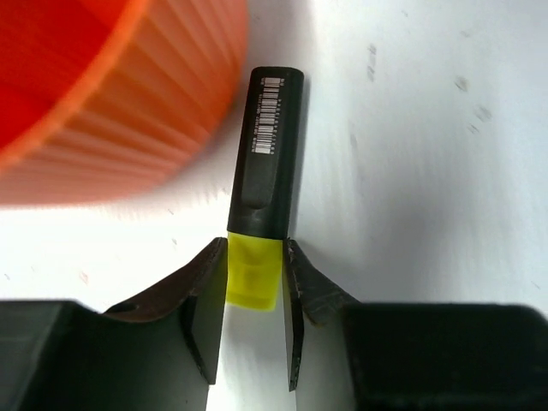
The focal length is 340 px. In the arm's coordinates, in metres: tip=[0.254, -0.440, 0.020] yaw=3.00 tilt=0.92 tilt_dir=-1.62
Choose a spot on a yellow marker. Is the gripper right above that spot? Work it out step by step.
Yellow marker: at (267, 153)
Where the gripper would land: (255, 246)
Gap right in the picture: about 0.006 m
Gap up in the picture: about 0.040 m
Picture right, in the arm's axes = (cos(yaw), sin(yaw)) = (cos(3.00), sin(3.00)) = (-0.990, 0.141)
Picture up, in the arm's axes = (-sin(yaw), cos(yaw)) = (-0.141, -0.990)
Move = gap right * picture right + gap up * picture up = 0.006 * (-0.990, 0.141) + 0.040 * (-0.141, -0.990) = (-0.012, -0.039) m
Target = tip + move = (0.254, -0.440) + (-0.012, -0.039) = (0.242, -0.479) m
Length of the move = sqrt((-0.012)^2 + (-0.039)^2) = 0.041 m
Lined up (within 0.02 m)? 0.041 >= 0.02, so no
